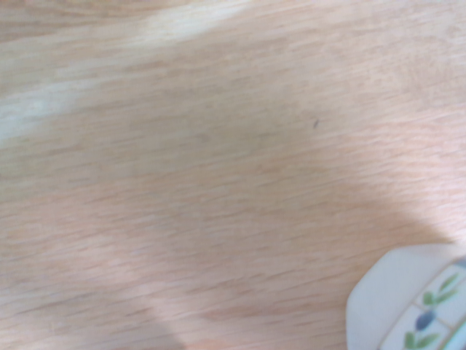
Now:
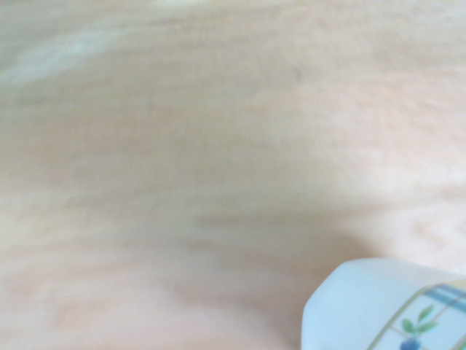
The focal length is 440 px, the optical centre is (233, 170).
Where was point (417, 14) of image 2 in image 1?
[455, 37]
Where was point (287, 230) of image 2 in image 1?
[315, 313]
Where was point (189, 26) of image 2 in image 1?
[176, 71]
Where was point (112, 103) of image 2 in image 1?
[86, 173]
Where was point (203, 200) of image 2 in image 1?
[208, 284]
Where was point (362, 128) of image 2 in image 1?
[398, 181]
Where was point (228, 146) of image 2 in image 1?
[234, 215]
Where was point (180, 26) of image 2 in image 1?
[165, 72]
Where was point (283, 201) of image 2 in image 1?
[307, 278]
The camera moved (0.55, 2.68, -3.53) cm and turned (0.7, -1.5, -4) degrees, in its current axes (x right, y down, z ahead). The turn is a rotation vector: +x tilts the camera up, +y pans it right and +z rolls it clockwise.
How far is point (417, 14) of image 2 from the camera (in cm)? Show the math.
Same point in image 1: (455, 37)
Lens distortion: small
With the camera's turn undone = (455, 37) rotated by (-0.7, 1.5, 4) degrees = (478, 57)
Shift in x = 478 − 417 = 61 px
Pixels from centre = 478 − 233 = 245 px
Depth = (focal length × move right − pixels from centre × move ahead) / shift = (440 × 0.55 − 245 × (-3.53)) / 61 = (242 − (-864.85)) / 61 = 1106.85 / 61 = 18.1 cm
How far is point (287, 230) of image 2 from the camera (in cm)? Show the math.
Same point in image 1: (315, 313)
Lens distortion: small
With the camera's turn undone = (315, 313) rotated by (-0.7, 1.5, 4) degrees = (317, 326)
Shift in y = 326 − 230 = 96 px
Pixels from centre = 326 − 170 = 156 px
Depth = (focal length × move down − pixels from centre × move ahead) / shift = (440 × 2.68 − 156 × (-3.53)) / 96 = (1179.2 − (-550.68)) / 96 = 1729.88 / 96 = 18.0 cm
